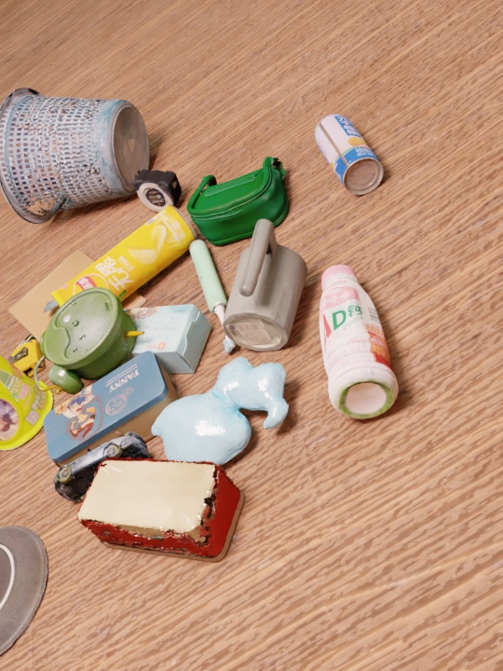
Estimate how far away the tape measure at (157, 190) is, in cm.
131.2
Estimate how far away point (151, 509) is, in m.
0.87
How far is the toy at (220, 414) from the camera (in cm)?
95.1
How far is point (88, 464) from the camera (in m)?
0.98
